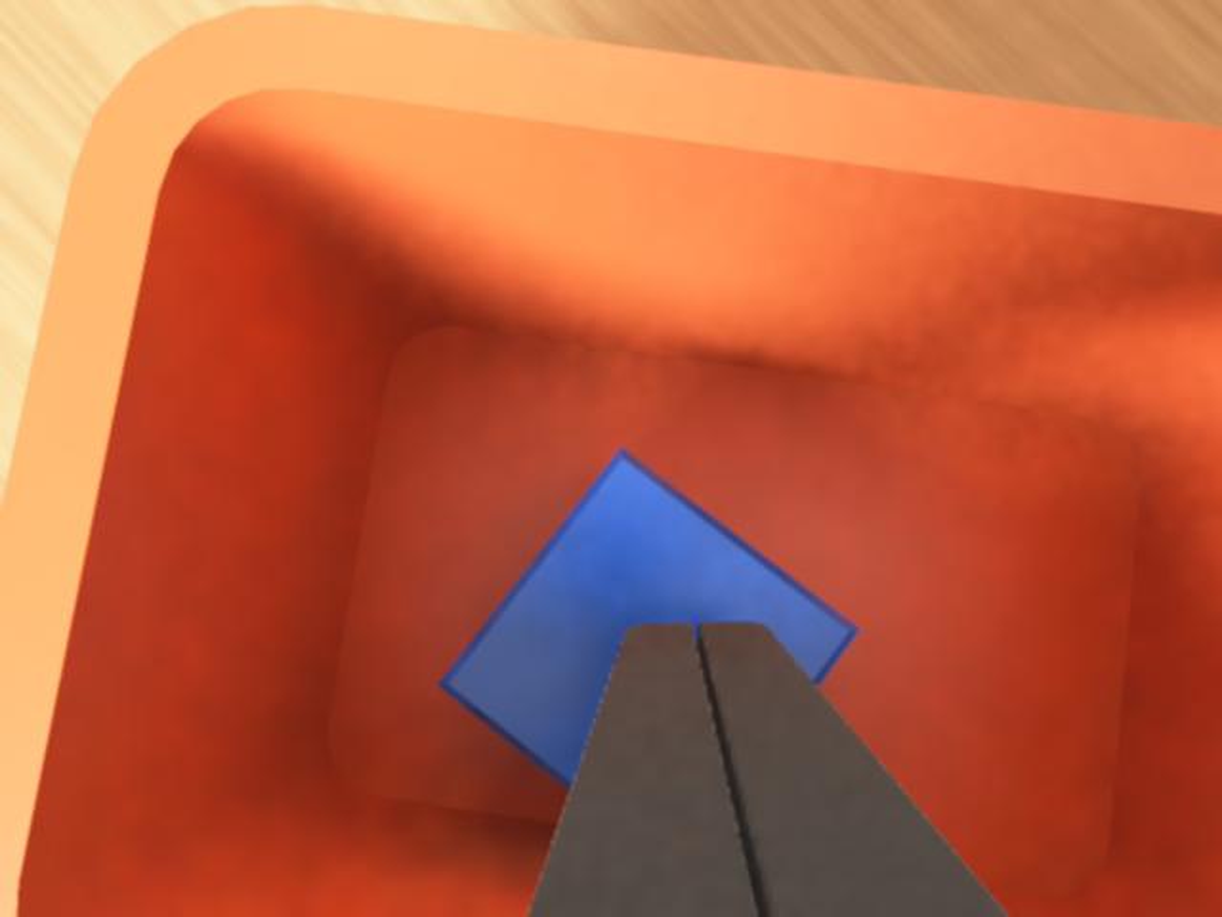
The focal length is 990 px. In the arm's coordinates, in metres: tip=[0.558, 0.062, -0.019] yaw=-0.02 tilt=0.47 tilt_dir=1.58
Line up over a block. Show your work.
Block: at (611, 587)
Going straight down, the gripper lands at: (683, 626)
Error right in the picture ~ -0.009 m
Error up in the picture ~ 0.005 m
Picture right, in the arm's axes = (cos(yaw), sin(yaw)) = (cos(-0.02), sin(-0.02)) = (1.000, -0.020)
Picture up, in the arm's axes = (-sin(yaw), cos(yaw)) = (0.020, 1.000)
Move = error right * picture right + error up * picture up = -0.009 * (1.000, -0.020) + 0.005 * (0.020, 1.000) = (-0.009, 0.005) m
Goal = tip + move = (0.558, 0.062) + (-0.009, 0.005) = (0.549, 0.067) m
Distance to move = sqrt((-0.009)**2 + 0.005**2) = 0.010 m
Lined up to begin with (within 0.02 m)? 0.010 < 0.02, so yes
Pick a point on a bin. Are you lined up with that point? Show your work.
Bin: at (533, 300)
Going straight down, the gripper lands at: (683, 626)
Error right in the picture ~ -0.020 m
Error up in the picture ~ 0.047 m
Picture right, in the arm's axes = (cos(yaw), sin(yaw)) = (cos(-0.02), sin(-0.02)) = (1.000, -0.020)
Picture up, in the arm's axes = (-sin(yaw), cos(yaw)) = (0.020, 1.000)
Move = error right * picture right + error up * picture up = -0.020 * (1.000, -0.020) + 0.047 * (0.020, 1.000) = (-0.019, 0.047) m
Goal = tip + move = (0.558, 0.062) + (-0.019, 0.047) = (0.539, 0.109) m
Distance to move = sqrt((-0.019)**2 + 0.047**2) = 0.051 m
Lined up (within 0.02 m)? 0.051 >= 0.02, so no
